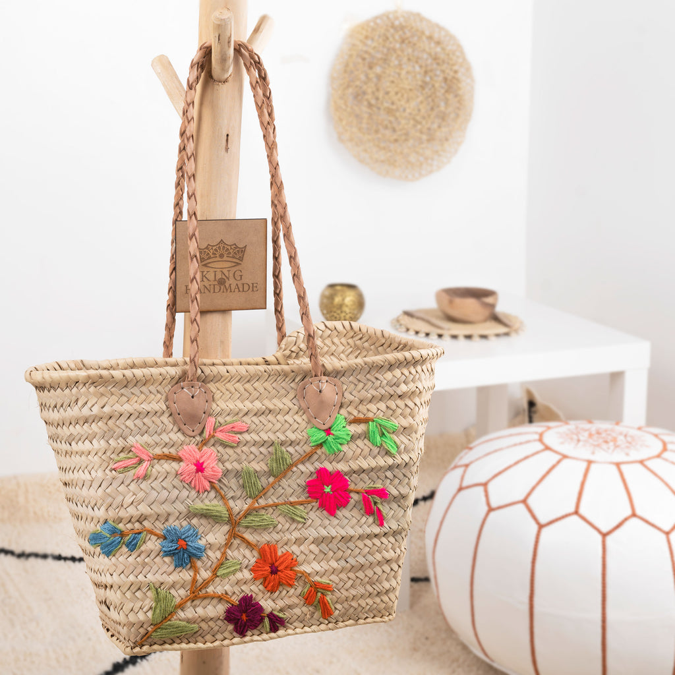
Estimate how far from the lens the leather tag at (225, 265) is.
128.6 cm.
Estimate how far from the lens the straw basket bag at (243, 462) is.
122.6 cm.
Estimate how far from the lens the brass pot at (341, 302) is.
222.1 cm.
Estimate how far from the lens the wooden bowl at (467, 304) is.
220.3 cm.
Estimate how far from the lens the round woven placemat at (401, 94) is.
255.2 cm.
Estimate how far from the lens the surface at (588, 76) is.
253.9 cm.
